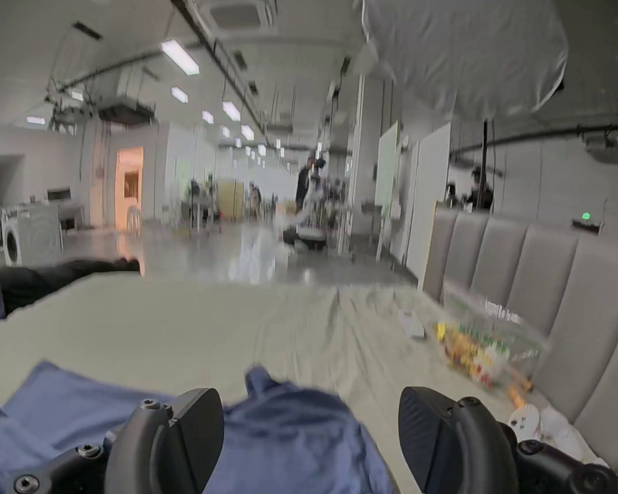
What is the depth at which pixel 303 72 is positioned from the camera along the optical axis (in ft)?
20.069

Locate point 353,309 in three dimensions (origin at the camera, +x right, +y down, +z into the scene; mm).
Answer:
(139, 193, 766)

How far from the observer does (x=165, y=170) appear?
20.237 ft

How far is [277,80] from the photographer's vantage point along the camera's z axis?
650.7cm

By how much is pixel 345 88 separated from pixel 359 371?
753.0 cm

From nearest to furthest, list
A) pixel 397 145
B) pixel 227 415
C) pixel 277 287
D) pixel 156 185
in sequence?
pixel 227 415 → pixel 277 287 → pixel 397 145 → pixel 156 185

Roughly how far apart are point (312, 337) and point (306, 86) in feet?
25.847

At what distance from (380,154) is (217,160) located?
16.278ft

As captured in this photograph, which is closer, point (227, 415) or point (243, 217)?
point (227, 415)

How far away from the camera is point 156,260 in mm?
3171

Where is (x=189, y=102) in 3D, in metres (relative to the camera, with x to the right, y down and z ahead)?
(-3.568, -4.489, 6.432)

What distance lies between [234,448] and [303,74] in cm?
788.8

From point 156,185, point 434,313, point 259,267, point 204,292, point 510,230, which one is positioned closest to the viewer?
point 510,230

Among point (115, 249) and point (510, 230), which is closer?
point (510, 230)

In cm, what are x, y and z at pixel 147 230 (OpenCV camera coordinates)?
(-401.1, -51.3, 550.5)

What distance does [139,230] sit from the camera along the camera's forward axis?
214.23 inches

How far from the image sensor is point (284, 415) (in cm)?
30.8

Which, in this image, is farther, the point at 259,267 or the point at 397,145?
the point at 397,145

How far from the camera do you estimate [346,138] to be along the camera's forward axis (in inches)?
277.92

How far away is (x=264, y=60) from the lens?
568.5cm

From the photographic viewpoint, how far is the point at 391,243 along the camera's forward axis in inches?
164.19

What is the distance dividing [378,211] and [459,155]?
273.06 inches

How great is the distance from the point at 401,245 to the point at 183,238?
4.124 m
